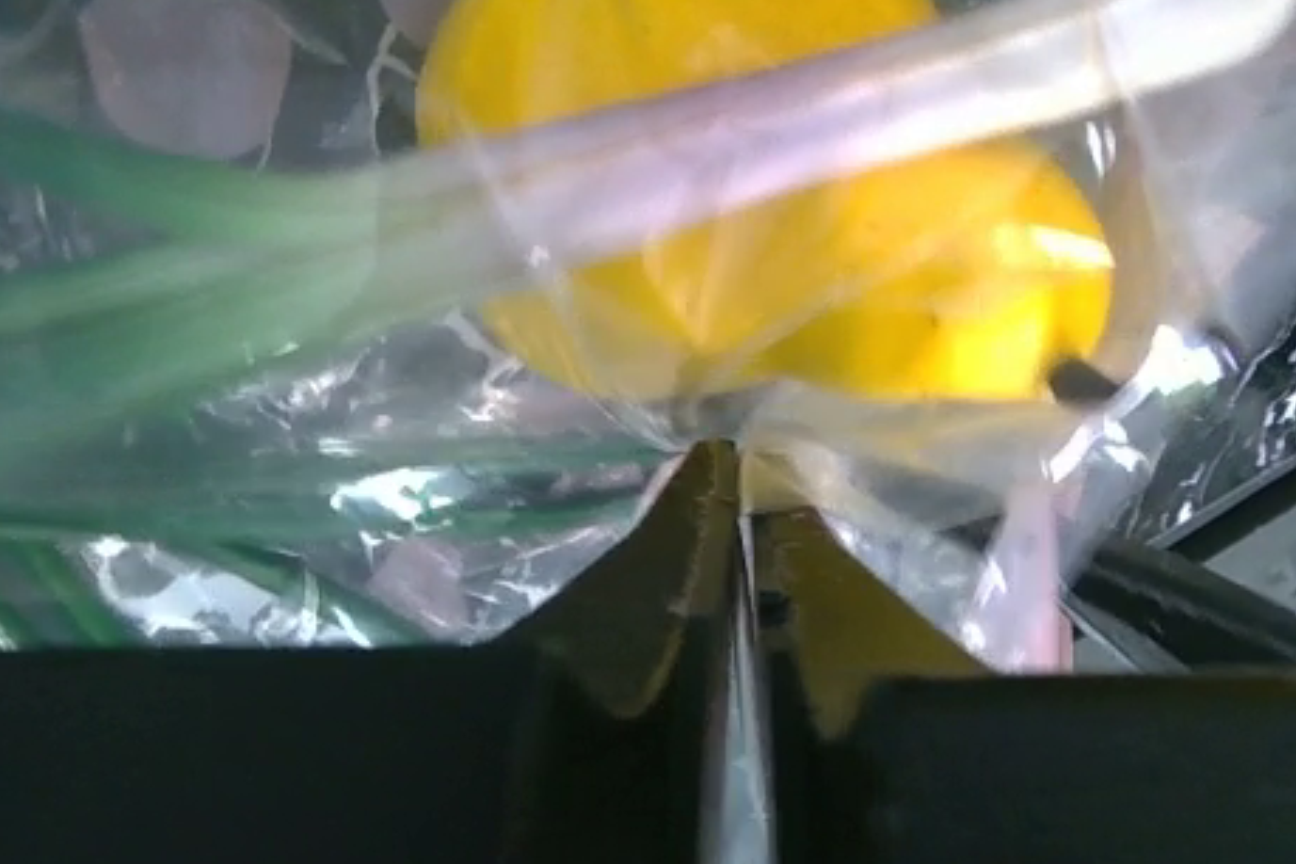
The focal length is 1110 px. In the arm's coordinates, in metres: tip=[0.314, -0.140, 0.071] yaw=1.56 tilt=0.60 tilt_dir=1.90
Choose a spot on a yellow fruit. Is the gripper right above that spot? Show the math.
Yellow fruit: pixel (944, 272)
Going straight down, the gripper lands at: (556, 248)
Error right in the image ≈ 0.017 m
Error up in the image ≈ 0.036 m, ignoring height (the point only appears below the landing spot because of the viewpoint)
Image right, in the arm's axes = (cos(yaw), sin(yaw)) = (cos(1.56), sin(1.56)) = (0.011, 1.000)
Image up, in the arm's axes = (-sin(yaw), cos(yaw)) = (-1.000, 0.011)
Move = error right · image right + error up · image up = 0.017 · (0.011, 1.000) + 0.036 · (-1.000, 0.011) = (-0.036, 0.017) m
Goal = tip + move = (0.314, -0.140) + (-0.036, 0.017) = (0.278, -0.123) m
Length of the move = √((-0.036)² + 0.017²) = 0.040 m
Lined up (within 0.02 m)? 0.040 ≥ 0.02, so no
